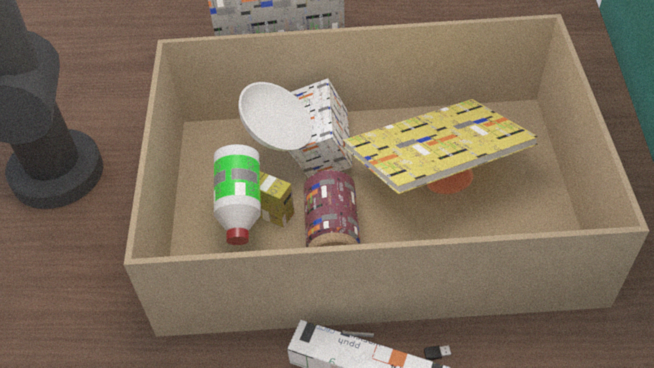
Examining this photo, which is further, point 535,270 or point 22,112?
point 22,112

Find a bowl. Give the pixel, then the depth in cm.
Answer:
[274,117], 109.0 cm

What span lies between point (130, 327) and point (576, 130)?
0.671 metres

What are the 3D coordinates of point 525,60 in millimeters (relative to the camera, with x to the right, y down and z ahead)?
(311, -193, 1153)

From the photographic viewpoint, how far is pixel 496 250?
0.854 m

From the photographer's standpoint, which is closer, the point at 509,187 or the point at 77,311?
the point at 77,311

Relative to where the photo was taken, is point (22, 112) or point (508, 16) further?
point (508, 16)

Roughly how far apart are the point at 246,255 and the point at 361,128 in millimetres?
418

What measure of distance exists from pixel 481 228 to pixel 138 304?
49.2 centimetres

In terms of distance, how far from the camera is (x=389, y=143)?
41.15 inches

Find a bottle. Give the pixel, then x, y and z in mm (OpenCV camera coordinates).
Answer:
(236, 190), at (-118, 9, 966)

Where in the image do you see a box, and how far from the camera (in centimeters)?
(324, 130), 106.8 centimeters

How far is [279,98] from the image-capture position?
1.094m

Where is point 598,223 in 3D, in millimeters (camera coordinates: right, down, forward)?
(360, 53, 976)

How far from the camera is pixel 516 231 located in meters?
1.050

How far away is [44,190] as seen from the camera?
109.3cm

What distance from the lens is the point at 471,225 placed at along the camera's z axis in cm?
105.9

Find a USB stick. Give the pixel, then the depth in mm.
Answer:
(436, 352), 930 mm

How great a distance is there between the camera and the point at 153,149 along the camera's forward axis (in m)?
0.990

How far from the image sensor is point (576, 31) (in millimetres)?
1330

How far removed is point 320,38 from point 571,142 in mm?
398
